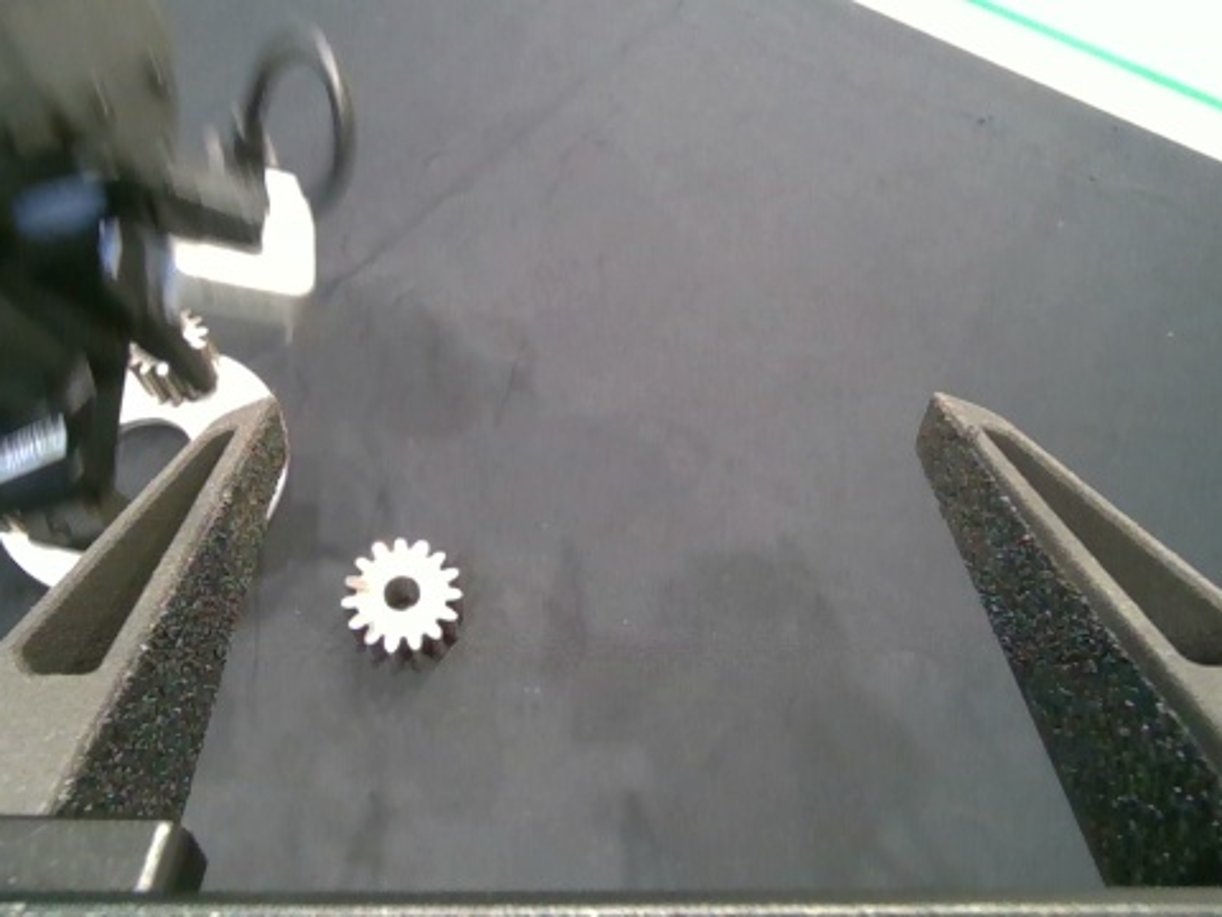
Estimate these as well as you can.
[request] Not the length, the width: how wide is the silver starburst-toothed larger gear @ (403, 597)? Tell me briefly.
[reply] Somewhere near 4.8 cm.
